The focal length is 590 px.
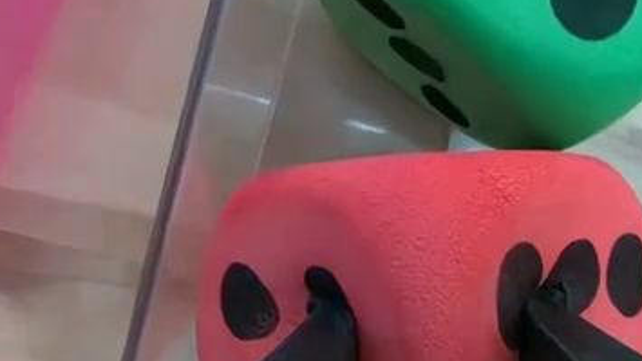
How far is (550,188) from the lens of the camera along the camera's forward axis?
0.318 ft

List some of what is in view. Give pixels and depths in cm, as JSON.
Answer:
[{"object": "green die", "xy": [538, 11], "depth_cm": 10.6}, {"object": "red dotted die", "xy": [427, 318], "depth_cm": 8.4}]

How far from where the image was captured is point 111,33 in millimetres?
185

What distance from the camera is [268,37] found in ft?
0.614

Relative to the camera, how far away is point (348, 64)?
0.619 feet

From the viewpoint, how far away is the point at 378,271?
3.46 inches

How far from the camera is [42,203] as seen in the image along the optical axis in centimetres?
18.5

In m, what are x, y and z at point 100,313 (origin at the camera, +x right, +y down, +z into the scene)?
(-0.067, 0.041, 0.187)

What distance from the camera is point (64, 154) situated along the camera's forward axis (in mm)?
185

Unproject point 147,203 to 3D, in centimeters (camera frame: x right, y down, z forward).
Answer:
(-5.2, 0.7, 18.7)

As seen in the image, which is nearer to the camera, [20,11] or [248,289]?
[248,289]

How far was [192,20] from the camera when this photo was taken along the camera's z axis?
0.610 feet

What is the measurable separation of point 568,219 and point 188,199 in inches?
4.78

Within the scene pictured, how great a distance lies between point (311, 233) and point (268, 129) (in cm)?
9.3

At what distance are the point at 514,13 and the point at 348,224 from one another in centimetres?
5.0

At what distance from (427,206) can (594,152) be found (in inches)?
5.11

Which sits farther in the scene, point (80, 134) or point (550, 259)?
point (80, 134)
